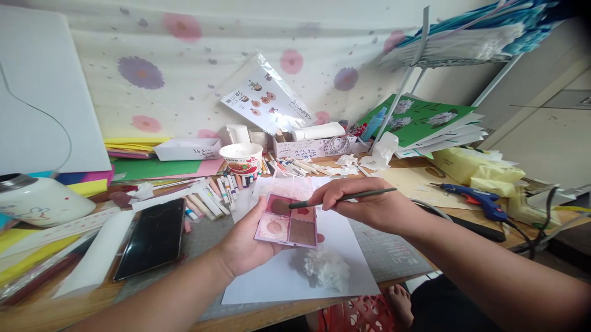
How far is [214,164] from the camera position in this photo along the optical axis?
0.478m

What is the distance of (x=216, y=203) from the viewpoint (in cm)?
33.4

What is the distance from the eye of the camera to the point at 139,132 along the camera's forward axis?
1.630 feet

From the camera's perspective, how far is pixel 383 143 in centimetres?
48.1

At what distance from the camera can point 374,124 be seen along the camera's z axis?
1.748ft

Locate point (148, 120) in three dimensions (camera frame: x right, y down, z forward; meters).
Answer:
(-0.484, -0.193, 0.477)

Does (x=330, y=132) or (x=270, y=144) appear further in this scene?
(x=270, y=144)

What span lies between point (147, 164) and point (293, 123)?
1.725 feet

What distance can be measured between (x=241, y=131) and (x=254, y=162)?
186 millimetres

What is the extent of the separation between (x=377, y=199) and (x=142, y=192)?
506 millimetres

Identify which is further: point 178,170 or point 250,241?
point 178,170

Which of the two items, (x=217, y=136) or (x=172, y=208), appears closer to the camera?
(x=172, y=208)

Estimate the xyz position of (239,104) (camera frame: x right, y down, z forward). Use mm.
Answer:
(-186, -264, 480)

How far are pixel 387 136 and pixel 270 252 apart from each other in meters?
0.521

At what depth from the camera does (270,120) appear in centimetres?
53.9

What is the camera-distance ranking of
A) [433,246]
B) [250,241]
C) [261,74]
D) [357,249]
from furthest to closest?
1. [261,74]
2. [357,249]
3. [250,241]
4. [433,246]

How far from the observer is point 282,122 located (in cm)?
56.3

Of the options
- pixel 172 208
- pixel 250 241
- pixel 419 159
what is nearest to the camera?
pixel 250 241

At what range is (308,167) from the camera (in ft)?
1.545

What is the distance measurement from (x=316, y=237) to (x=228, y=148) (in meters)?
0.394

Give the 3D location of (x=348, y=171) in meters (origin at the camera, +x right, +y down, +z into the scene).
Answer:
(0.178, 0.033, 0.479)

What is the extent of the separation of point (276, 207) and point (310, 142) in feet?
1.185

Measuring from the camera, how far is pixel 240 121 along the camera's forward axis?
0.539m
